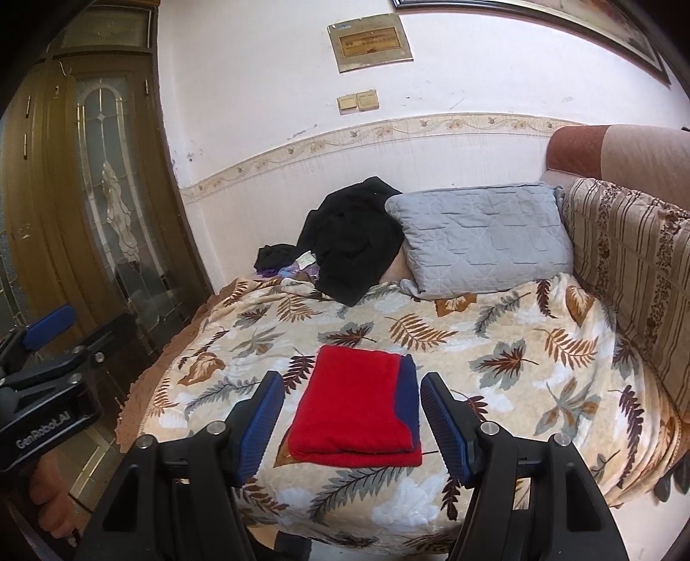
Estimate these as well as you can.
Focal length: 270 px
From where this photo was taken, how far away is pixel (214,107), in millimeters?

~961 millimeters

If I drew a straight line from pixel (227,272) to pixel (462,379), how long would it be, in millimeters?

~1428 millimeters

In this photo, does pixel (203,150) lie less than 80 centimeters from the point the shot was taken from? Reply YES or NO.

NO

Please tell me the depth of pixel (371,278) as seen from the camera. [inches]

~34.3 inches

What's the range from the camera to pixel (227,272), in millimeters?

~1473 millimeters

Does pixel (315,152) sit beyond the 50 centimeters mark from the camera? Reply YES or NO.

YES

